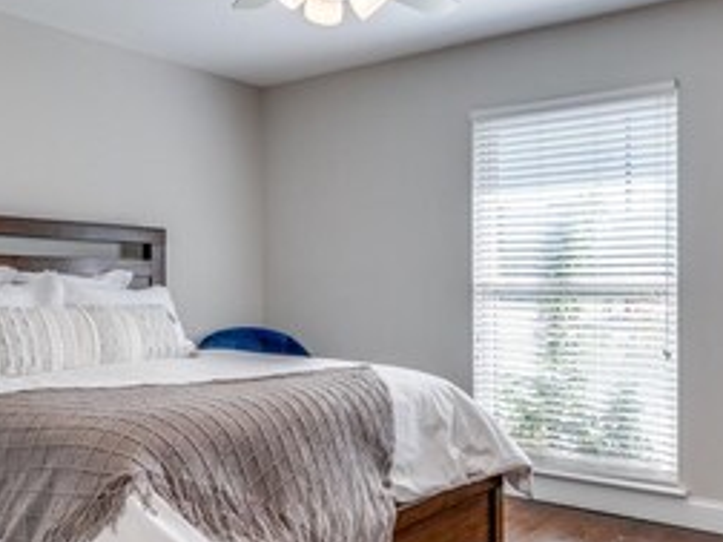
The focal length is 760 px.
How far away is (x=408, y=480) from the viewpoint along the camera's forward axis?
2.53 m

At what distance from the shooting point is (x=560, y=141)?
12.6 feet

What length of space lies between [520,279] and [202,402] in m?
2.21

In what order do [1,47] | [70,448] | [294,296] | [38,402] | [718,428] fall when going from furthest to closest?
[294,296] > [1,47] > [718,428] > [38,402] > [70,448]

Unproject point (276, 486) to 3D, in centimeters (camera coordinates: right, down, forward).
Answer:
(-22, 60, 213)

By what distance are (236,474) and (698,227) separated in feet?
7.90

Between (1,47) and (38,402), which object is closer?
(38,402)

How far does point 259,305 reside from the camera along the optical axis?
206 inches

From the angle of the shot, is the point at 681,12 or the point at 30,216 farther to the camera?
the point at 30,216

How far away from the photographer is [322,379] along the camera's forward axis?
2.59m

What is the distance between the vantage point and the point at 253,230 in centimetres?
522

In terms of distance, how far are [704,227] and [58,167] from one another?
3.28 metres

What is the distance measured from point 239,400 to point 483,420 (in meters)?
1.03

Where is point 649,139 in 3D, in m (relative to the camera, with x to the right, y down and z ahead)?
(1.40, -0.63, 3.53)

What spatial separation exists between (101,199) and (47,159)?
1.16 feet

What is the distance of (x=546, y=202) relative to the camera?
389 centimetres

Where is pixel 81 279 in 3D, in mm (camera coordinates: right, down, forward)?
(-1333, 49, 3885)

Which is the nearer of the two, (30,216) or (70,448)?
(70,448)

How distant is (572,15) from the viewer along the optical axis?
3.72 metres

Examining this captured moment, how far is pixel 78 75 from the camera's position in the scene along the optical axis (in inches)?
170

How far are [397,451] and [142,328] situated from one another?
5.18 ft

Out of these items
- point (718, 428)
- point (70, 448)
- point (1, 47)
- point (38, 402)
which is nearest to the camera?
point (70, 448)

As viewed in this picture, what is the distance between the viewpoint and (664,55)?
3494mm
